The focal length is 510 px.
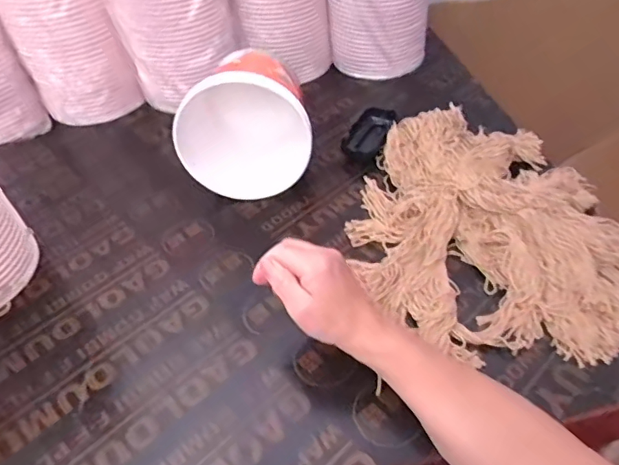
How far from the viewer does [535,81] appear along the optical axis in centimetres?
99.3

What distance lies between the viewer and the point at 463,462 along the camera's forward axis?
395 millimetres

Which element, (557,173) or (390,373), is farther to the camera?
(557,173)

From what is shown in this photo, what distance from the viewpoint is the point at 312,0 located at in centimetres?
81.6

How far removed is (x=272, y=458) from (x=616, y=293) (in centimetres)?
36.9

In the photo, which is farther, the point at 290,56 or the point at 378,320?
the point at 290,56

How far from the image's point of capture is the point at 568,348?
47.3 centimetres

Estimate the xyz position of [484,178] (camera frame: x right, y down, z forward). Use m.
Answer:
(0.200, -0.062, 0.574)

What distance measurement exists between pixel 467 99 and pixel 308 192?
1.292 feet

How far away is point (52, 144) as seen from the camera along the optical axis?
0.841m

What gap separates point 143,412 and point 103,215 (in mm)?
298

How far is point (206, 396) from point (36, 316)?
0.232 metres

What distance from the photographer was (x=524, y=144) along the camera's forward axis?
667 mm

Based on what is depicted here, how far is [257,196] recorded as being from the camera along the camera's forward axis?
672mm

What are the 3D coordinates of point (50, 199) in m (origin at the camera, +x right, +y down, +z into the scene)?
(-0.359, -0.045, 0.728)

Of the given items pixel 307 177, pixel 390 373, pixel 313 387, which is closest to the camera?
pixel 390 373

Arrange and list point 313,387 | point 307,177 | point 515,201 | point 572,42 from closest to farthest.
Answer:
point 313,387
point 515,201
point 307,177
point 572,42

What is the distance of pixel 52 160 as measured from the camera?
810 millimetres

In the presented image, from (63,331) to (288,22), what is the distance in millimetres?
559

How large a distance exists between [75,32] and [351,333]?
1.992 ft

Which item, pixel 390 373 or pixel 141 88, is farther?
pixel 141 88

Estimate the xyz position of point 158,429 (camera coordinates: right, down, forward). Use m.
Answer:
(-0.137, 0.178, 0.469)

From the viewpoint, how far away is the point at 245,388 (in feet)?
1.587
